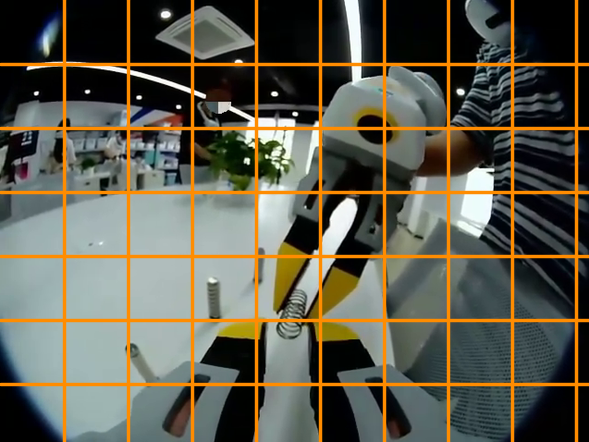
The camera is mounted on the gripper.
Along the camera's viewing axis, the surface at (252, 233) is 0.5 m out.
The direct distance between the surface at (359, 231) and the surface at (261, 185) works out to 0.8 m.
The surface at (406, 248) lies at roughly 3.2 m from the camera.
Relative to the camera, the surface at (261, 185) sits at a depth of 0.8 m.
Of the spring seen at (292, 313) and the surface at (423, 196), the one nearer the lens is the spring seen at (292, 313).
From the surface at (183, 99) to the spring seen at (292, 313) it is 5.7 m.
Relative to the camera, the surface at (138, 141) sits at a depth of 3.1 m.
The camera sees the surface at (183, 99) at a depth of 3.8 m.
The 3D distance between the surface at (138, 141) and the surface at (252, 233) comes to 4.7 m.
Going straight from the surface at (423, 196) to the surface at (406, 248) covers 1.9 m.
